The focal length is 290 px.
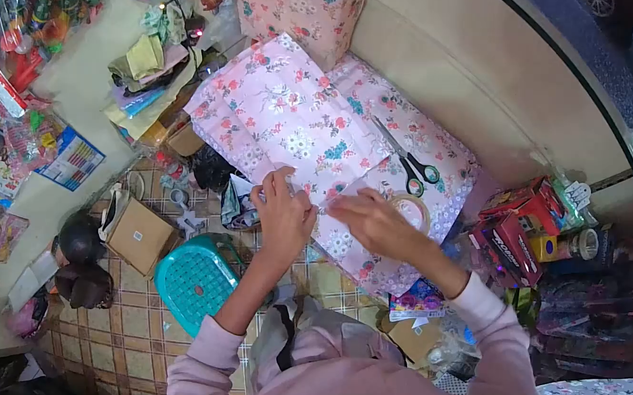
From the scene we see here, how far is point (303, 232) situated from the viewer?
42.1 centimetres

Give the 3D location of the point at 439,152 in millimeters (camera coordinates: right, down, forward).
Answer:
(237, -84, 522)

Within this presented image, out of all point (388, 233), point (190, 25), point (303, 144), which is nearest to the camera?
point (388, 233)

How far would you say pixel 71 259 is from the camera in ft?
3.630

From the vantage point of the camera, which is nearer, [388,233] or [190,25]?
[388,233]

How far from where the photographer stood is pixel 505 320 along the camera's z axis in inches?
14.17

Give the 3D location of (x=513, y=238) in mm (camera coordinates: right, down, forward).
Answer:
(332, 70, 406)

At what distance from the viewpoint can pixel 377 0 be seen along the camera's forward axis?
40.9 cm

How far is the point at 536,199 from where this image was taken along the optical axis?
0.359 meters

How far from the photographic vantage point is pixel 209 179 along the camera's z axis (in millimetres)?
1180

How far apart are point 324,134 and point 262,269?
0.234 metres

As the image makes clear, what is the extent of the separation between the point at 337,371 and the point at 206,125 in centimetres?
44.4

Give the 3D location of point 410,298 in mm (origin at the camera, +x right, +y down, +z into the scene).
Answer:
(284, 302, 808)

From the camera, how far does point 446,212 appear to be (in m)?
0.506

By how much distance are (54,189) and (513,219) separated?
63.66 inches

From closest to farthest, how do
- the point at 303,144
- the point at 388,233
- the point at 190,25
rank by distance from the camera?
1. the point at 388,233
2. the point at 303,144
3. the point at 190,25

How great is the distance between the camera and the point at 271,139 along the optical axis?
1.518 ft

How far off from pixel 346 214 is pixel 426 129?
250mm

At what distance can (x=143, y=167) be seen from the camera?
1.445m

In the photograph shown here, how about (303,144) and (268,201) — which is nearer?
(268,201)

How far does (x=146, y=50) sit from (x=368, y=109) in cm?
80.1

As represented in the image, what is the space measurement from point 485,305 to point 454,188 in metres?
0.233
